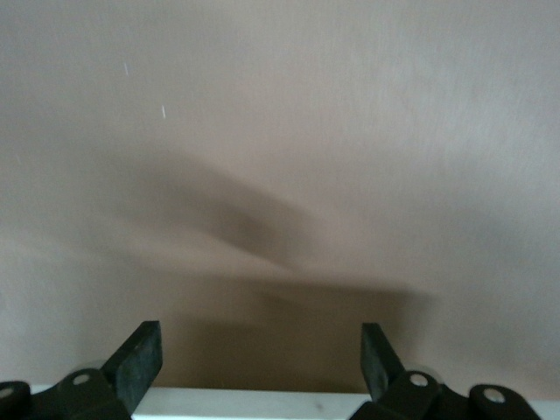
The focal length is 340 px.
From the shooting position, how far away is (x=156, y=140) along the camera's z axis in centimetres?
17.6

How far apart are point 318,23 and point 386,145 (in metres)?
0.07

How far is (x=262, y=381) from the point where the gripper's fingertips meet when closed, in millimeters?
109

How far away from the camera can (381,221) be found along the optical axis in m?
0.20

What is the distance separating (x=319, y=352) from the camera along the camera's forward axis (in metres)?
0.24

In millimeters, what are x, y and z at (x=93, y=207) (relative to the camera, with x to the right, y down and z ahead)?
(-107, -3, 191)

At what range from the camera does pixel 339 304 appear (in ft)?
0.73

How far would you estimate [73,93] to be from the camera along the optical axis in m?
0.17

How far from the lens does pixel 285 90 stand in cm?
16.7

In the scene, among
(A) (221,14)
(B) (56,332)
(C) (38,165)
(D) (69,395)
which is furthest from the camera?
(B) (56,332)

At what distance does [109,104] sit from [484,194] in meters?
0.21

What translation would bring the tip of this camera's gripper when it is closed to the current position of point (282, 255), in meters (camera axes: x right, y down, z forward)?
(0.010, -0.037, 0.043)

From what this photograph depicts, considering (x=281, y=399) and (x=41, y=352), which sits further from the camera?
(x=41, y=352)

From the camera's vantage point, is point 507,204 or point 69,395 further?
point 507,204

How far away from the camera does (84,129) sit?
17.3 cm

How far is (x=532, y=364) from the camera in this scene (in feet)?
0.83

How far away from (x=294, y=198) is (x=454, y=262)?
11.1 cm

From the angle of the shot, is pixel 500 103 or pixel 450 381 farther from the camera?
pixel 450 381

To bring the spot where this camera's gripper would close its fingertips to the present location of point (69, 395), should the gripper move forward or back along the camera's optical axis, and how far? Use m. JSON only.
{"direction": "back", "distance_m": 0.065}

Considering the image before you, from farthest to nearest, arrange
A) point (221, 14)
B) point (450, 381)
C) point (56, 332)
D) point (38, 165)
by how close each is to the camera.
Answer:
point (450, 381)
point (56, 332)
point (38, 165)
point (221, 14)

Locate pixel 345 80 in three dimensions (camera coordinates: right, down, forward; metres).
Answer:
(0.031, -0.066, 0.166)

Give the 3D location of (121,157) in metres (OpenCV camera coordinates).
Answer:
(-0.086, -0.030, 0.179)

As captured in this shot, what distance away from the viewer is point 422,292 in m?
0.22

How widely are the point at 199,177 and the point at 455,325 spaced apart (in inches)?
7.80

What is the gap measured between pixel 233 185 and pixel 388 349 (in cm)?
11.2

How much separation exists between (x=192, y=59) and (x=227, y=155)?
4.9cm

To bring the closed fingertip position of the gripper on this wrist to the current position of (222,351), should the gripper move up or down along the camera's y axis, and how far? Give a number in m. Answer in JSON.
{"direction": "down", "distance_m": 0.035}
